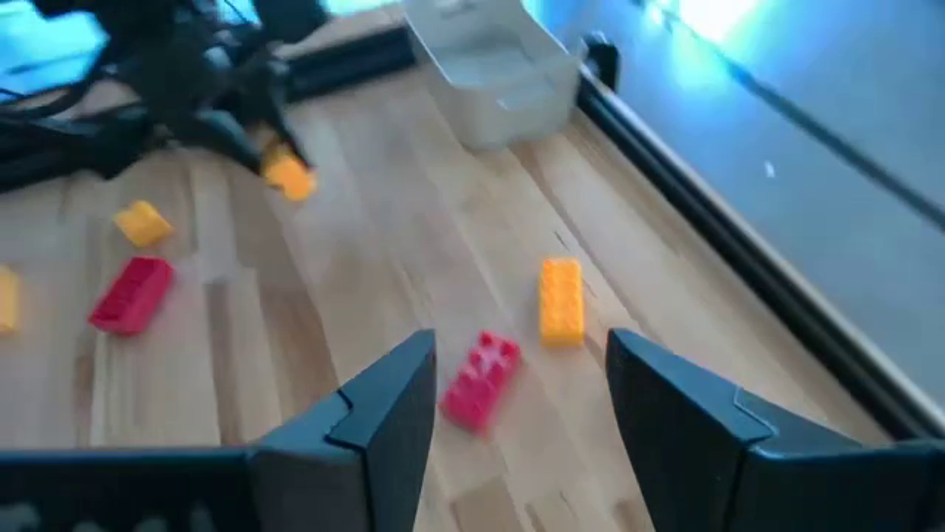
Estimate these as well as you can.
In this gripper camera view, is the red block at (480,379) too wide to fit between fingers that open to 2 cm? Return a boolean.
True

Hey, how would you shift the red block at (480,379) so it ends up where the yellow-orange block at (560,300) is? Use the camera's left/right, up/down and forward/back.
5.9 cm to the right; 5.1 cm up; 3.2 cm forward

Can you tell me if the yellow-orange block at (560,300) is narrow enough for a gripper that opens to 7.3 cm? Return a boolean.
True

